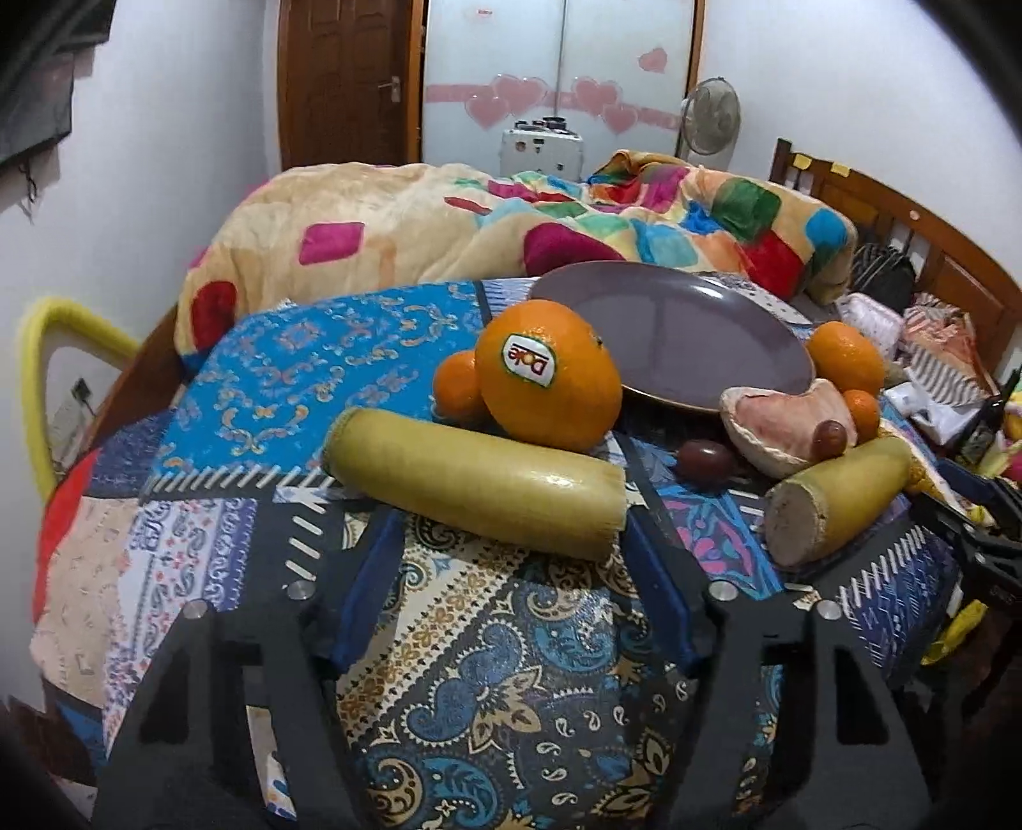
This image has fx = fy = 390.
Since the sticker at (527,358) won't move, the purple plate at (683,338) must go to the left in the image to meet it.
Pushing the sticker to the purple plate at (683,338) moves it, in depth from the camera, farther
